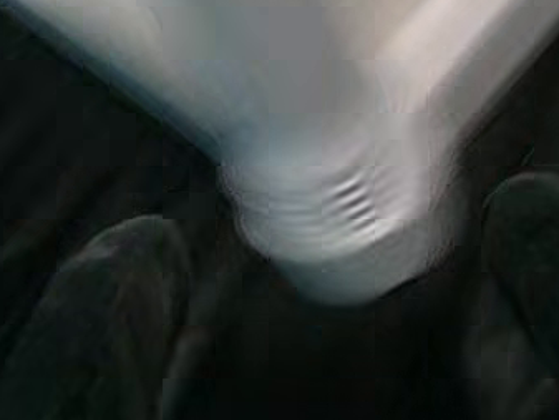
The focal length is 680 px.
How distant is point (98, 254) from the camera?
0.275ft

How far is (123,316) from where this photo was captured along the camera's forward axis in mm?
77

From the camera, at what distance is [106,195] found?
0.718 ft

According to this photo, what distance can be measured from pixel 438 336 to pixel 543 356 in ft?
0.262

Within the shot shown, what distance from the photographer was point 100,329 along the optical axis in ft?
0.235

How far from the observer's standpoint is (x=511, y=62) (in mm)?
203

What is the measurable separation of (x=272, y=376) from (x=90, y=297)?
10.9cm

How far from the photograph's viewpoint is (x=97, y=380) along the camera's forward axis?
0.069m

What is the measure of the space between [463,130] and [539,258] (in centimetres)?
11.2

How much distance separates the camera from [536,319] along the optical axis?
0.302 feet

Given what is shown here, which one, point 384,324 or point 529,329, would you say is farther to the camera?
point 384,324

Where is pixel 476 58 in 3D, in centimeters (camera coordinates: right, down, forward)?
(5.7, -4.3, 19.2)

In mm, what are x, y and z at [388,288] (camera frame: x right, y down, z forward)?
(28, 20, 176)

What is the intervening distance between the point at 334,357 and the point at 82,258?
0.341 ft

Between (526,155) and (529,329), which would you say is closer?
(529,329)

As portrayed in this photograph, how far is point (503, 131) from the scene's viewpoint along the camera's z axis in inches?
7.61

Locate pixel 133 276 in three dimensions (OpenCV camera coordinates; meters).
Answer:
(-0.017, 0.008, 0.082)

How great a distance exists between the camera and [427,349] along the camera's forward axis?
6.74 inches
